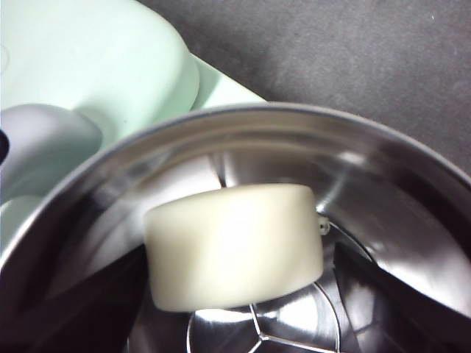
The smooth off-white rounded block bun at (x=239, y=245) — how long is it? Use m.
0.056 meters
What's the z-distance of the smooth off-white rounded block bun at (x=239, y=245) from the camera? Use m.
0.097 meters
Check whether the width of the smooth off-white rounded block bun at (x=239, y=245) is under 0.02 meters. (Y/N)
N
